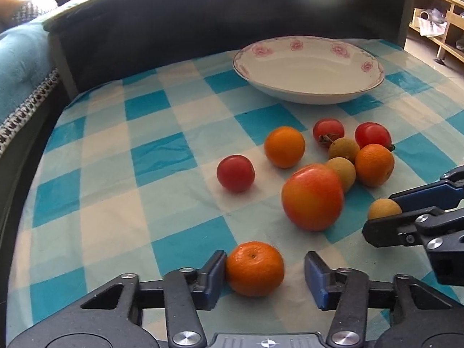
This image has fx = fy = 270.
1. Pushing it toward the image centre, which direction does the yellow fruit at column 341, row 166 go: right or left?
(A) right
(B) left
B
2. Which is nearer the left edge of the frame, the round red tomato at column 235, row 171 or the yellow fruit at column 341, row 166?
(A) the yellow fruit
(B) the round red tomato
B
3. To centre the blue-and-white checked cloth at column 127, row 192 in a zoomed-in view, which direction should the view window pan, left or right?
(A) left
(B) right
A
